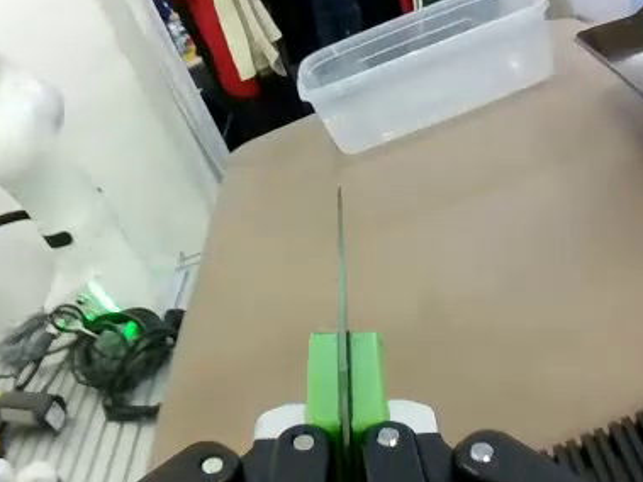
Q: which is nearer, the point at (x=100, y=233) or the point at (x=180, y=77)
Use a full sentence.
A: The nearer to the camera, of the point at (x=100, y=233) and the point at (x=180, y=77), is the point at (x=100, y=233).
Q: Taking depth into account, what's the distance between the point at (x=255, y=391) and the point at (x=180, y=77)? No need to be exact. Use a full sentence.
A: The distance from the point at (x=255, y=391) to the point at (x=180, y=77) is 1.88m.
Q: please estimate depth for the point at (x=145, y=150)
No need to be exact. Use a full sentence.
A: In this image, the depth of the point at (x=145, y=150) is roughly 1.94m.
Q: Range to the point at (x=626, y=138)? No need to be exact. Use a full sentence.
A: The point at (x=626, y=138) lies at roughly 0.54m from the camera.
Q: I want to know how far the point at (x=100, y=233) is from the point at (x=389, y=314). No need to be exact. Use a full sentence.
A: From the point at (x=100, y=233) to the point at (x=389, y=314) it is 0.56m.
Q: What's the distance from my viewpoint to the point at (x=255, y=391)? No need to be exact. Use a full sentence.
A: From the viewpoint of this photo, the point at (x=255, y=391) is 0.46m away.
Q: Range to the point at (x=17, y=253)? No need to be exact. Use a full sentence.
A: The distance between the lens and the point at (x=17, y=253) is 2.05m.
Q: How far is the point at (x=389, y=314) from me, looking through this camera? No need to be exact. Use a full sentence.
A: In this image, the depth of the point at (x=389, y=314) is roughly 0.48m.
